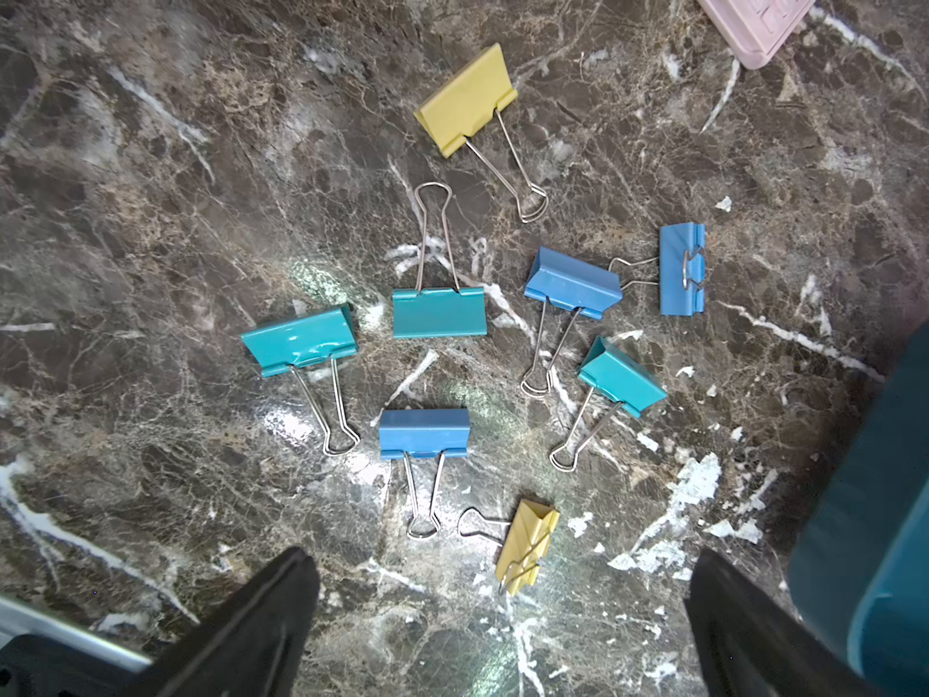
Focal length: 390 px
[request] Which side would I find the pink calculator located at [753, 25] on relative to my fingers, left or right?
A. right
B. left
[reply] A. right
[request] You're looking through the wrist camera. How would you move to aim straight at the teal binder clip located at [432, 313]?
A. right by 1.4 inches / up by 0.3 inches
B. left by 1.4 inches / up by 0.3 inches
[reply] B. left by 1.4 inches / up by 0.3 inches
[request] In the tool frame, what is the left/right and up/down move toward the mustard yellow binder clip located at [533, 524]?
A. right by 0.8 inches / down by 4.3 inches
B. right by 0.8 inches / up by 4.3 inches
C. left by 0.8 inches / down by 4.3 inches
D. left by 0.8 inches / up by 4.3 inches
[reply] A. right by 0.8 inches / down by 4.3 inches
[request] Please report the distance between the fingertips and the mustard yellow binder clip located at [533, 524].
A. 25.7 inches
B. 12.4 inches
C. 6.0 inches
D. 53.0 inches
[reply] C. 6.0 inches
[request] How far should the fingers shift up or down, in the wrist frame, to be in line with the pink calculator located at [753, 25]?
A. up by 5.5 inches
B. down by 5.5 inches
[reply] A. up by 5.5 inches
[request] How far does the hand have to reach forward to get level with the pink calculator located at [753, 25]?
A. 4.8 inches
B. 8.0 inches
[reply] B. 8.0 inches
